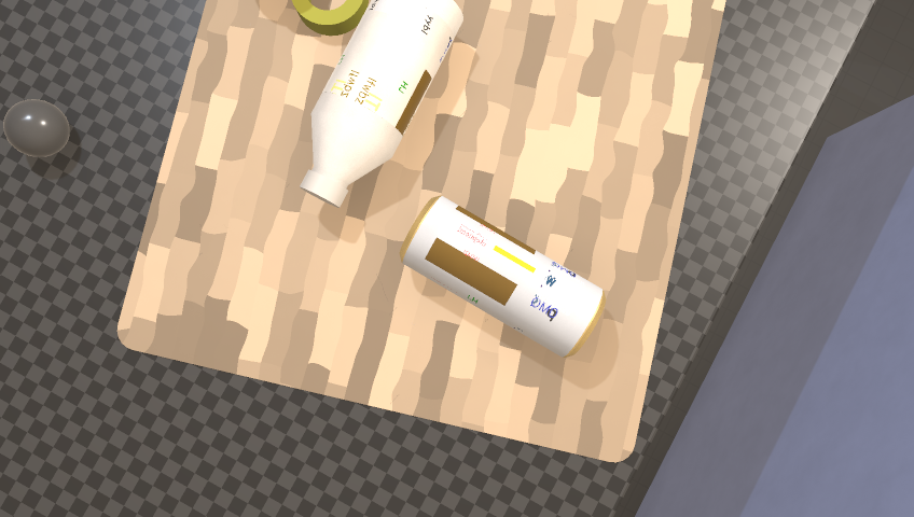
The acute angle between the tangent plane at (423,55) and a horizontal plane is 47 degrees.
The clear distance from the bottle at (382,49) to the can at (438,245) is 40 millimetres.
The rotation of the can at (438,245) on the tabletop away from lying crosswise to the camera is 30 degrees.
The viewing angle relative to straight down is 5 degrees.
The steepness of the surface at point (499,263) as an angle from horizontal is 9 degrees.
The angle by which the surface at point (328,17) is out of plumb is 90 degrees.
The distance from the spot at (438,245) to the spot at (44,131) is 281 millimetres.
